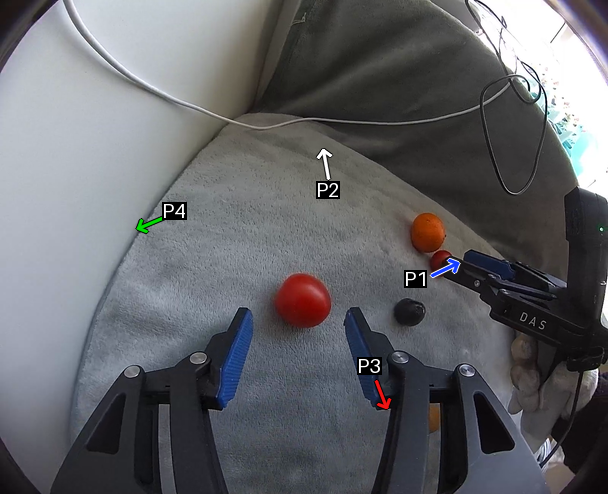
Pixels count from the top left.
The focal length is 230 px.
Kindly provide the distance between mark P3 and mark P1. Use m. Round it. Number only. 0.14
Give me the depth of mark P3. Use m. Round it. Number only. 0.06
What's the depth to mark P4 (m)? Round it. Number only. 0.13
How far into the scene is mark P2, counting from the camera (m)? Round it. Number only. 0.21
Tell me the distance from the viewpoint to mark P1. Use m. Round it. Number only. 0.16
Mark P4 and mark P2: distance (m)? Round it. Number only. 0.17
